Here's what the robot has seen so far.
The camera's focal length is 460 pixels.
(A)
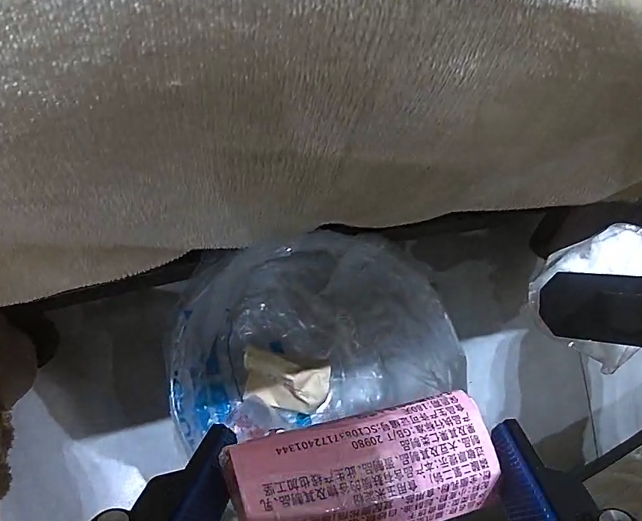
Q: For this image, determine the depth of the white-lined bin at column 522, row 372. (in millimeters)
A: 540mm
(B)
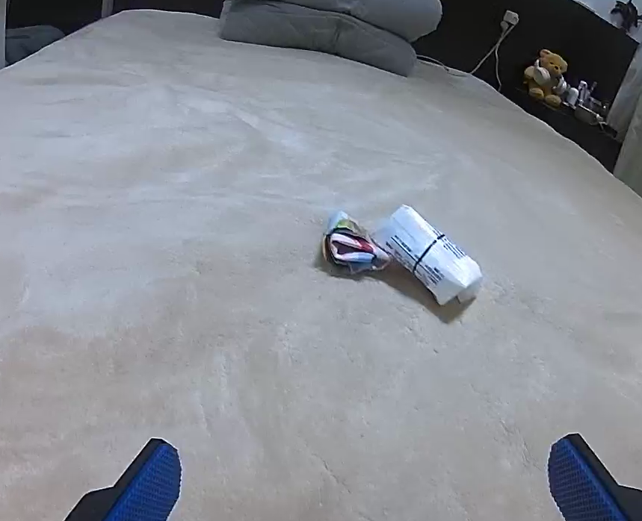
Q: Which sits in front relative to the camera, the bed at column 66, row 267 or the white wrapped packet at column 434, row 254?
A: The bed
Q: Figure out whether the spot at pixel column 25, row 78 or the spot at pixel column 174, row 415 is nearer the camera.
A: The spot at pixel column 174, row 415
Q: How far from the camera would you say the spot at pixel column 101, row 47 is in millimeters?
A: 844mm
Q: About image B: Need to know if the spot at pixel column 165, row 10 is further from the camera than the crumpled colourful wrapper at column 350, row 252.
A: Yes
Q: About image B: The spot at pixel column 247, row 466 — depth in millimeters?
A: 177mm
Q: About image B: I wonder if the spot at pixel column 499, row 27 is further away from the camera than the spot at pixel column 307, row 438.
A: Yes
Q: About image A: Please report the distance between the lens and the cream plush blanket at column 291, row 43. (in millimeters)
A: 90mm
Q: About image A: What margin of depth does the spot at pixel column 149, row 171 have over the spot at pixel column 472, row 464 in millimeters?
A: 25mm
